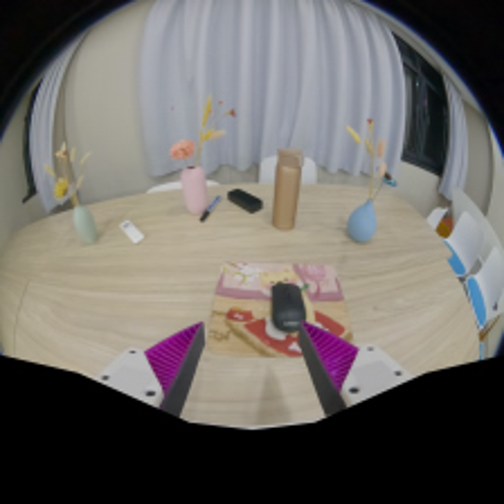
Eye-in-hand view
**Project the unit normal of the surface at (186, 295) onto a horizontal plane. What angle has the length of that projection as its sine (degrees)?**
0

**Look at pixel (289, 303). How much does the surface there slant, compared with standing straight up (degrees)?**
79

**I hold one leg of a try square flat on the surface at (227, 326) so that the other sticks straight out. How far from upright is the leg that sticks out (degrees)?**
1

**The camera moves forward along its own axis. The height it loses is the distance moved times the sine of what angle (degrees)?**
43

